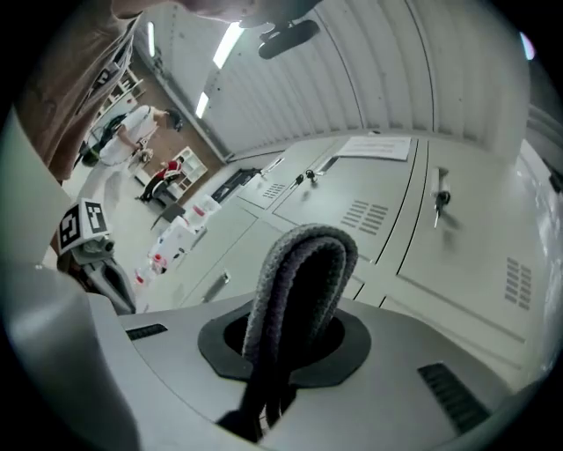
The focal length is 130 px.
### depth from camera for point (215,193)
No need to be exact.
About 348 cm

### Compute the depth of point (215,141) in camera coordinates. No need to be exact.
About 379 cm

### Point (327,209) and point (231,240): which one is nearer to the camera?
Point (327,209)

